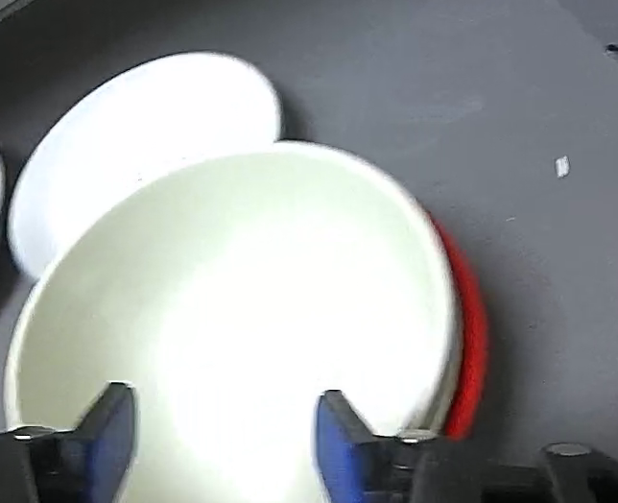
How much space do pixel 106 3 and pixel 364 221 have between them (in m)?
0.39

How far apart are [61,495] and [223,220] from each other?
176mm

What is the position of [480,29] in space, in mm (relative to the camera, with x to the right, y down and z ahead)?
(101, -126, 390)

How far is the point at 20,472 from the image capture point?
0.08 m

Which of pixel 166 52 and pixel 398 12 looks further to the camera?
pixel 166 52

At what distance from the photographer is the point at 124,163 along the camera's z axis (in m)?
0.41

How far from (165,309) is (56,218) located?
0.16 m

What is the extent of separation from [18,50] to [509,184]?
16.15 inches

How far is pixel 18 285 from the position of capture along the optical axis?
1.311 ft

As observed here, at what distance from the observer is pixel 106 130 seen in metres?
0.42

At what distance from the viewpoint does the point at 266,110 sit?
36.4 centimetres

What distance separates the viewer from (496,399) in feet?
0.91

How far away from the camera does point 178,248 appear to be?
0.27m

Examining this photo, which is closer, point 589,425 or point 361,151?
point 589,425

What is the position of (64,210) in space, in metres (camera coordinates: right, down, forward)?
(-0.142, -0.023, 0.398)

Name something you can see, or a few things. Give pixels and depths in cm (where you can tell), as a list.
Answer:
- red bowl (467,356)
- pale green bowl (232,337): 26.5 cm

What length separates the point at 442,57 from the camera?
1.272 feet
